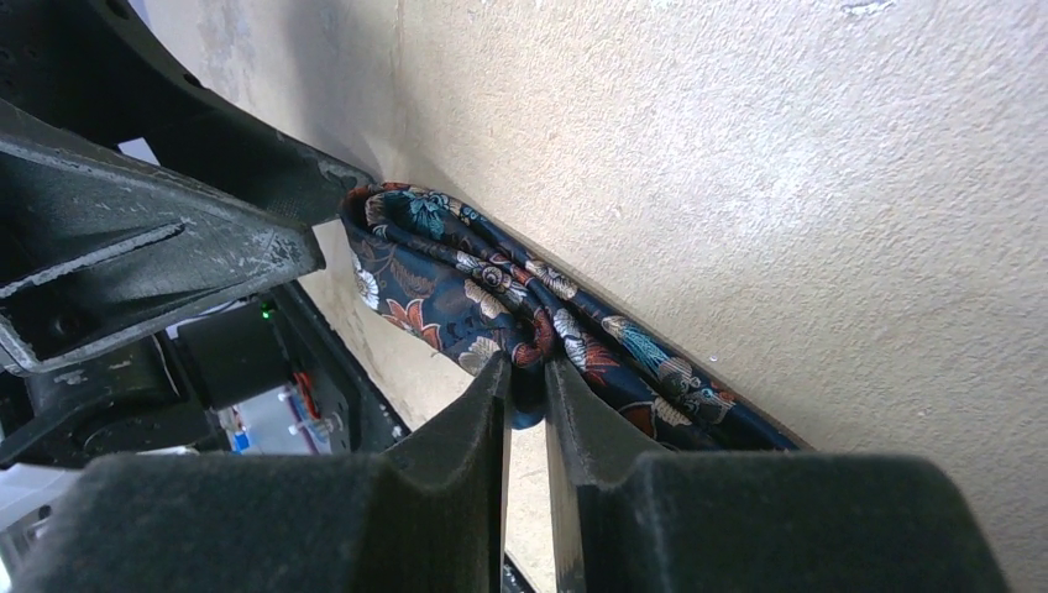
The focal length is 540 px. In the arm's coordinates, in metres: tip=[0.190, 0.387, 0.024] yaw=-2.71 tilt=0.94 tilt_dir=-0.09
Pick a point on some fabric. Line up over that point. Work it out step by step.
Fabric: at (452, 281)
Where the gripper would land: (563, 343)
Gap right in the image ≈ -0.024 m
Gap up in the image ≈ 0.018 m
Image right, in the arm's axes = (cos(yaw), sin(yaw)) = (cos(-2.71), sin(-2.71)) = (-0.908, -0.418)
Image up, in the arm's axes = (-sin(yaw), cos(yaw)) = (0.418, -0.908)
Move = gap right × image right + gap up × image up = -0.024 × (-0.908, -0.418) + 0.018 × (0.418, -0.908) = (0.029, -0.006) m
Goal = tip + move = (0.190, 0.387) + (0.029, -0.006) = (0.219, 0.381) m
Distance to move = √(0.029² + (-0.006)²) = 0.030 m
Lined up before the move (within 0.02 m)? 0.030 ≥ 0.02, so no
